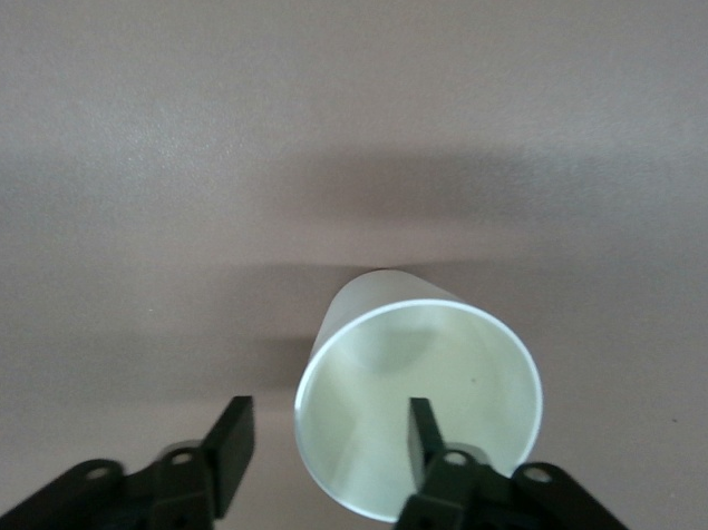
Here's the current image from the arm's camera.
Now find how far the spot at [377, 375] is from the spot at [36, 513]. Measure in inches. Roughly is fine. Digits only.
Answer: 6
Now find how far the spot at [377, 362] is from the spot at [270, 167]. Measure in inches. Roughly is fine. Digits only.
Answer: 4
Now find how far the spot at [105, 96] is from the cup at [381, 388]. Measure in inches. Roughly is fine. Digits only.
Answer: 7
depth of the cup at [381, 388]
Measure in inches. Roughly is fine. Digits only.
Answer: 8
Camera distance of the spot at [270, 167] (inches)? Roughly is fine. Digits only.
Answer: 8
